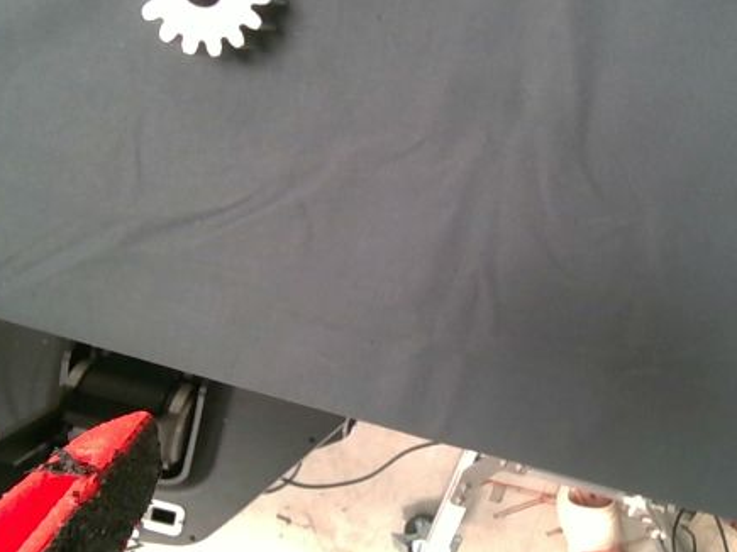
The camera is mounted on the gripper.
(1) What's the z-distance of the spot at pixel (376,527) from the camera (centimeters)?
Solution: around 145.4 centimeters
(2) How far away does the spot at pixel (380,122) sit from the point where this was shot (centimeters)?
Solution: around 28.6 centimeters
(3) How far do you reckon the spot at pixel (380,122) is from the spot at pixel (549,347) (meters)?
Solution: around 0.135 meters
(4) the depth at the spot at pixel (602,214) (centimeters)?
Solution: around 29.4 centimeters
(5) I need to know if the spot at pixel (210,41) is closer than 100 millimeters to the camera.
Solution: no
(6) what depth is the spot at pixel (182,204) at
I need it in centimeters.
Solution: around 29.8 centimeters
